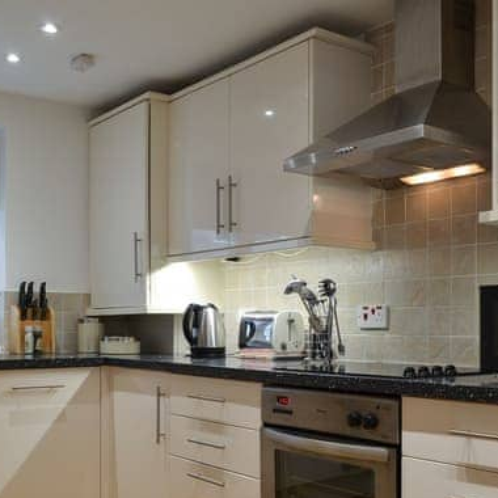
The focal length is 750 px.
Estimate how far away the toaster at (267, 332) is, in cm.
326.2
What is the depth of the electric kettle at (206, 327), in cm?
344.5
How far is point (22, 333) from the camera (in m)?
3.789
